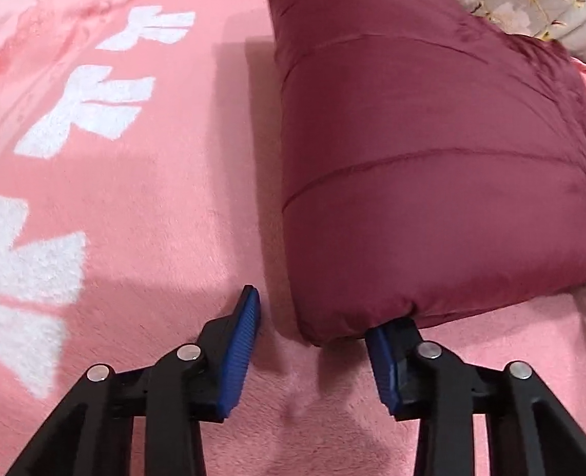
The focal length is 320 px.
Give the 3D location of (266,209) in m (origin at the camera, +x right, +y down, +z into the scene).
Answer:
(-0.013, -0.014, 0.157)

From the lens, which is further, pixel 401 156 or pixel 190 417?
pixel 401 156

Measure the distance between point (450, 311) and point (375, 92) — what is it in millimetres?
83

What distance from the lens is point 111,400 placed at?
62 millimetres

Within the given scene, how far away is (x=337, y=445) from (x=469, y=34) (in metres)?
0.215

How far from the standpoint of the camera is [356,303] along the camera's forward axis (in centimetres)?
8.9

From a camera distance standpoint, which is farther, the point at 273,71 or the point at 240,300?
the point at 273,71

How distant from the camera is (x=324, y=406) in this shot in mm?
108

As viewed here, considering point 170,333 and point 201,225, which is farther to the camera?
point 201,225

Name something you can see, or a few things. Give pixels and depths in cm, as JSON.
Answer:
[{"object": "folded maroon puffer jacket", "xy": [430, 144], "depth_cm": 9.7}, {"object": "pink blanket", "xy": [143, 205], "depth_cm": 14.5}]

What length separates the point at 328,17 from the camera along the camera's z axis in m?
0.125

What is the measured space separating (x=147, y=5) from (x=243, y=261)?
35.6 centimetres

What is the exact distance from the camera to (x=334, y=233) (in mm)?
97

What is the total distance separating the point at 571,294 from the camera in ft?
0.483

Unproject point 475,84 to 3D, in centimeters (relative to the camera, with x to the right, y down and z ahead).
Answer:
(8.1, -6.7, 11.1)

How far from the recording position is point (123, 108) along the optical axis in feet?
0.603

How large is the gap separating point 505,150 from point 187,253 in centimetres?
14.1

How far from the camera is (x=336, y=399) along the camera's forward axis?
0.361ft
